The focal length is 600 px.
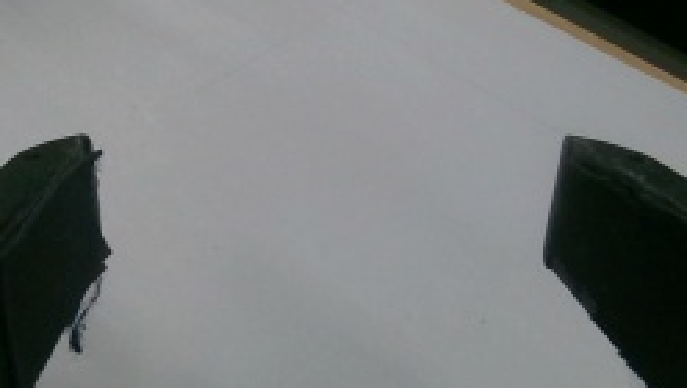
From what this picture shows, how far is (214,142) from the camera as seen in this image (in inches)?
8.61

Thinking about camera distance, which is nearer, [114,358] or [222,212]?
[114,358]

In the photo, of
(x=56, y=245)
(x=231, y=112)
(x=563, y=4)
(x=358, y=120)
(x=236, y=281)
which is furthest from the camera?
(x=563, y=4)

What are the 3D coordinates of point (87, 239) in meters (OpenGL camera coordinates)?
(-0.040, -0.007, -0.090)

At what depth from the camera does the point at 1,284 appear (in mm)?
64

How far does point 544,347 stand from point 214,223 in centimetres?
11.5

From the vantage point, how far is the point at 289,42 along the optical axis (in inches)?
11.46

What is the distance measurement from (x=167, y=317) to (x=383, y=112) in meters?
0.150

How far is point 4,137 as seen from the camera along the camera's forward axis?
182 millimetres

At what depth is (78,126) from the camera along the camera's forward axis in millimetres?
199

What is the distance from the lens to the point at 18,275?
68 mm

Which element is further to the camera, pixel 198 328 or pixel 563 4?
pixel 563 4

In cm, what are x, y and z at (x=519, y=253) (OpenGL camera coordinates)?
(6.6, -2.2, -24.0)

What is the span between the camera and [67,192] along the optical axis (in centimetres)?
8.1

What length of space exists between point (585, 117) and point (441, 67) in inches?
3.43

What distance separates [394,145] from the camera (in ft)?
0.855

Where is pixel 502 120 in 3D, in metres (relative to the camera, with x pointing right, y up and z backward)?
(0.079, 0.038, -0.311)

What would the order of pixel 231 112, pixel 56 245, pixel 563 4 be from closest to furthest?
pixel 56 245 < pixel 231 112 < pixel 563 4

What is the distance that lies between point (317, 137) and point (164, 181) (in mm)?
71

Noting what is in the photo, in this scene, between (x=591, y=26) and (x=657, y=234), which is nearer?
(x=657, y=234)

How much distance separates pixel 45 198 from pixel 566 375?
0.179 meters

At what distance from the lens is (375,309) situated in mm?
193
